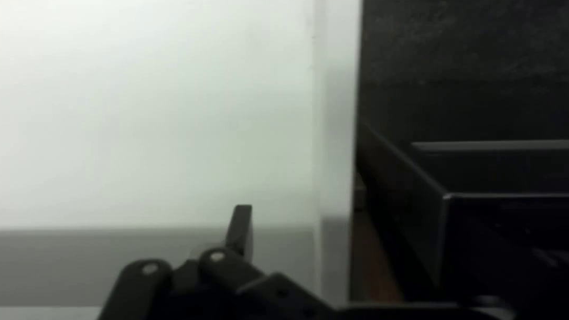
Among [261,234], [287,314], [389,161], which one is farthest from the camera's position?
[261,234]

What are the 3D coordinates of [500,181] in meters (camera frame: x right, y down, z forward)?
(0.100, 0.010, 0.179)

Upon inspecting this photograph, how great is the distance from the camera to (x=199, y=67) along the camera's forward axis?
249mm

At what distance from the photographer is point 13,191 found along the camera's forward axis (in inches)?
10.79

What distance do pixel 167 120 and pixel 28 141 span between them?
0.100 metres

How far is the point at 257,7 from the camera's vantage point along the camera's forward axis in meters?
0.239

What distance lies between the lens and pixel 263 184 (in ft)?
0.879

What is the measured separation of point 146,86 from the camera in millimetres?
254

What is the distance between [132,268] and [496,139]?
0.871 ft

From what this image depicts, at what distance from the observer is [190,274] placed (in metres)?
0.114

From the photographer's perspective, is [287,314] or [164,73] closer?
[287,314]

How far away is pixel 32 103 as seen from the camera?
25.8cm

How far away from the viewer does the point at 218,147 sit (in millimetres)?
263

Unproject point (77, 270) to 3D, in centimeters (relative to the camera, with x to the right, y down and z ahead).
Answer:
(-15.6, 8.4, 28.7)

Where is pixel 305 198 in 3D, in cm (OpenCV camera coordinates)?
(1.5, 2.7, 26.9)

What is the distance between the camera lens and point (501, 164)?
0.691ft

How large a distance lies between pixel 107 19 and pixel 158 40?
0.110ft

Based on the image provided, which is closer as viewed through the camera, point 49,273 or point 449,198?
point 449,198

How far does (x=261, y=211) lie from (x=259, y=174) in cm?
2.7

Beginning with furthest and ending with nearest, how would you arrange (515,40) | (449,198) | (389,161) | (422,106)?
1. (515,40)
2. (422,106)
3. (389,161)
4. (449,198)

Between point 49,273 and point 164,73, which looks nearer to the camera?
point 164,73

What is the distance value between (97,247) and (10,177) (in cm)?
7.8

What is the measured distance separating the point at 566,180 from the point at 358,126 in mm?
199
